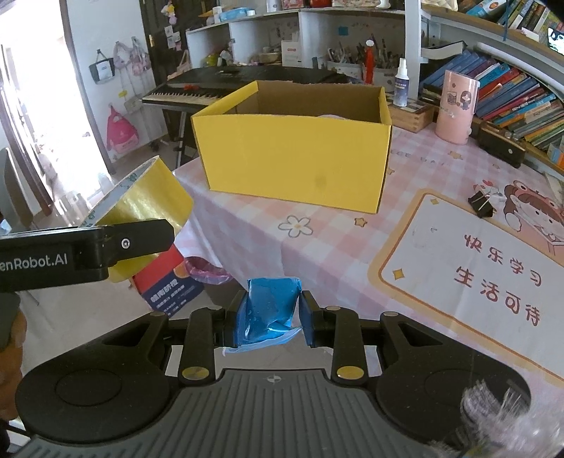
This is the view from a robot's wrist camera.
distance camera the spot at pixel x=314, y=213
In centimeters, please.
~32.1 centimeters.
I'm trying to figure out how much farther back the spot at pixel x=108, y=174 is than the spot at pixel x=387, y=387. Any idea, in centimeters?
~213.3 centimeters.
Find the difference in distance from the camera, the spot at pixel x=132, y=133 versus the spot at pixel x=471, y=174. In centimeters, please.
~175.5 centimeters.
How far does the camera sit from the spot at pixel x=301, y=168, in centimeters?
~30.1 centimeters.
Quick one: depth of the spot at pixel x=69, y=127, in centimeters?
~192.6 centimeters.
